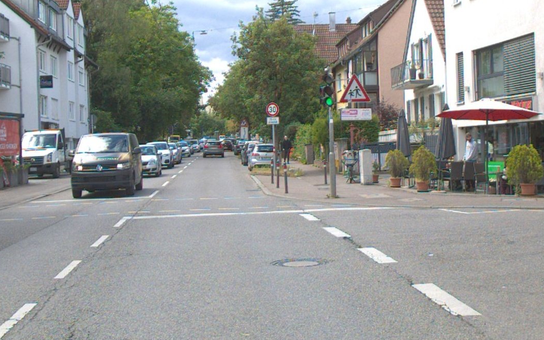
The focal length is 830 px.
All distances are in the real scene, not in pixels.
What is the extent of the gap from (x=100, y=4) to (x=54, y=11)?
17.2 metres

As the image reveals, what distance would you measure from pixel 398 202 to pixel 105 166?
31.0ft

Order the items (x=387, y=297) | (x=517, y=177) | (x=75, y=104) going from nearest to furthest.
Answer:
(x=387, y=297) < (x=517, y=177) < (x=75, y=104)

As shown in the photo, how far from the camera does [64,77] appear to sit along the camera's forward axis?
5569 centimetres

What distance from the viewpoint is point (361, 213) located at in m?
18.0

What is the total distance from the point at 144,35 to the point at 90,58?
513cm

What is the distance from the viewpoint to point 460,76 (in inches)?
1171

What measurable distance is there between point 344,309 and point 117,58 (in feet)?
213

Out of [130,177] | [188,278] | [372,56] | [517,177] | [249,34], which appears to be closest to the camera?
[188,278]

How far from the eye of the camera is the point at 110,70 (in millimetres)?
71630

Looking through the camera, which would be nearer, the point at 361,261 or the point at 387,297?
the point at 387,297

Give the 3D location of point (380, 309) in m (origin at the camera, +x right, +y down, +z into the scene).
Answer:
(1.01, 1.24, 7.85)

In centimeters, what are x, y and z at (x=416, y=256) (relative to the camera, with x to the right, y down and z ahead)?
(189, 108, 1096)

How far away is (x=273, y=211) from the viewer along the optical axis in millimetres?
19009

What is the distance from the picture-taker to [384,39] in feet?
170

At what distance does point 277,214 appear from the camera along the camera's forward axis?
18247 mm

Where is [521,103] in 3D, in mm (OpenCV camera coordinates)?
(7458, -1901, 24792)

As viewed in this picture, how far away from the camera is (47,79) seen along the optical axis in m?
51.3

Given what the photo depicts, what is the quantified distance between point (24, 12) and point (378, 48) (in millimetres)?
21647

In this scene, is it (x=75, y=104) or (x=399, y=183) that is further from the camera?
(x=75, y=104)

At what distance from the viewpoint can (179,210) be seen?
19.7 m

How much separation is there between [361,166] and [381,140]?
13.6 m

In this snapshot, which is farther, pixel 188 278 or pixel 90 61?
pixel 90 61
